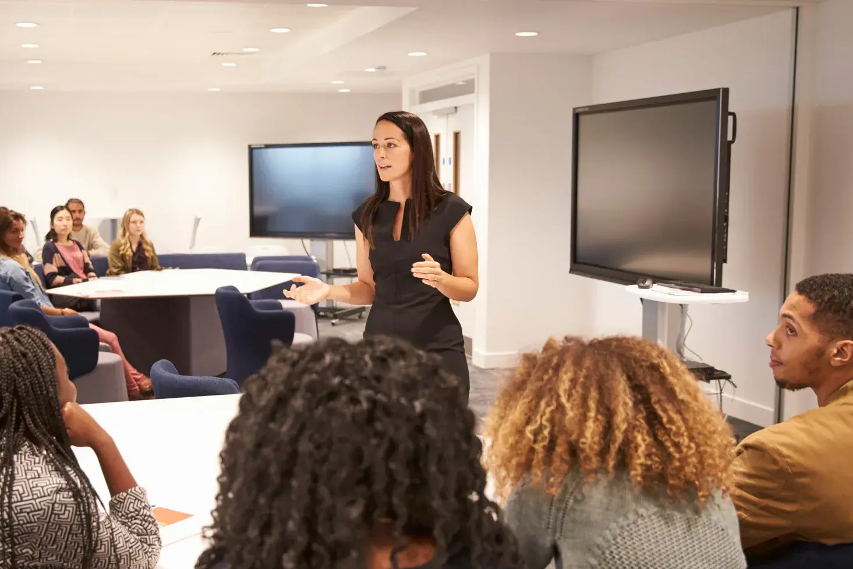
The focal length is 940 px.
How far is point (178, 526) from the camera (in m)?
2.018
